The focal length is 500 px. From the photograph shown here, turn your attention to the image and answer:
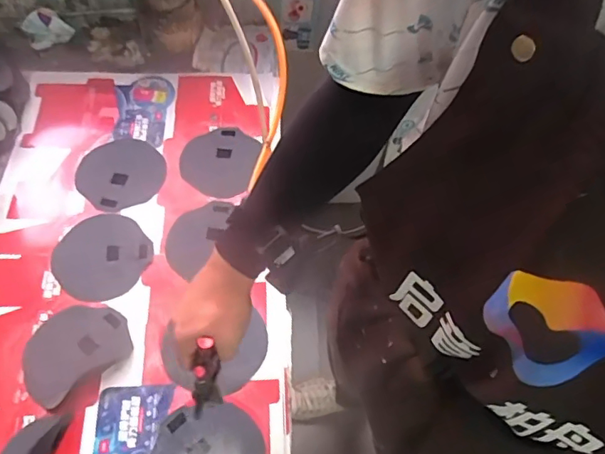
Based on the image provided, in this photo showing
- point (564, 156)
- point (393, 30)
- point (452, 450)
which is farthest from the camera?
point (452, 450)

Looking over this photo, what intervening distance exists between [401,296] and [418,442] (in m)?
0.181

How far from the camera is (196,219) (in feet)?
2.777

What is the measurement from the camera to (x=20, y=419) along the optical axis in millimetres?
690

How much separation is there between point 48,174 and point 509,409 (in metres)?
0.844

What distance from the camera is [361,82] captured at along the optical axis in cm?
39.8

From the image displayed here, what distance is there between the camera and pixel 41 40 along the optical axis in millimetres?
1053

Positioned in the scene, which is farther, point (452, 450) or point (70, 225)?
point (70, 225)

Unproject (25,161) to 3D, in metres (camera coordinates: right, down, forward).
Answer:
(-0.490, -0.115, 0.895)

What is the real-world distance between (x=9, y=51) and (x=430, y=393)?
978 millimetres

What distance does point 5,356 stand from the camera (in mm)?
727

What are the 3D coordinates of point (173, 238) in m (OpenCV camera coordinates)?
(-0.213, 0.019, 0.831)

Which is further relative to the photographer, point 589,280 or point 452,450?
point 452,450

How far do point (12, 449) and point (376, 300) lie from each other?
532mm

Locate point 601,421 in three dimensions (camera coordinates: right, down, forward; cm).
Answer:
(18.8, 12.2, 31.7)

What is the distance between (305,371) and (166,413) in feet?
2.572

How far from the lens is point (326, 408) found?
140.1 cm

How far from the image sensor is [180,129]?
948 mm

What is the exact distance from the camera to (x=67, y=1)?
1098mm

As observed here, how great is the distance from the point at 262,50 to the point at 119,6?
322 mm

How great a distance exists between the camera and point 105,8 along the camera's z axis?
3.609ft

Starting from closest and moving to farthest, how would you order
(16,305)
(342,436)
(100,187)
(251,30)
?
(16,305) → (100,187) → (251,30) → (342,436)

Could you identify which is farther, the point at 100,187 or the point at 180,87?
the point at 180,87
